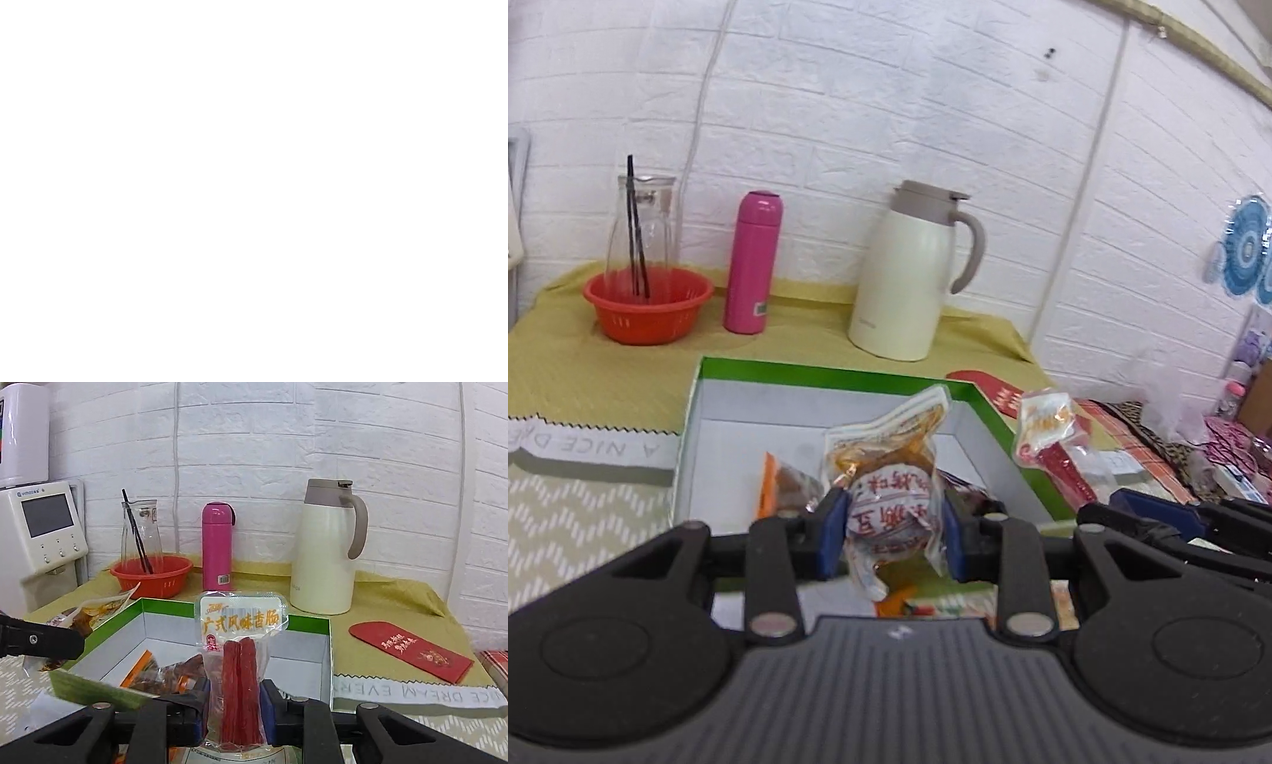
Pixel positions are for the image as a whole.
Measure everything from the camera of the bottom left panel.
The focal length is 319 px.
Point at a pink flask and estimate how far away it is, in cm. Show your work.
Location: (218, 547)
Edge pixels: (201, 546), (232, 546)
Apparent span = 232 − 201 = 31 px
True span ≈ 6.4 cm
Depth = focal length × true span ÷ apparent span = 319 × 6.4 ÷ 31 = 65.9 cm
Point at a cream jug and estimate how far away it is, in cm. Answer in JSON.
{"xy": [324, 550], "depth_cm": 57.0}
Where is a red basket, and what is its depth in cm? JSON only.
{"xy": [151, 580], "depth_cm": 61.7}
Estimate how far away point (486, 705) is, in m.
0.311
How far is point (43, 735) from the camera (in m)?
0.066
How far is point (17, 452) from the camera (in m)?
0.581
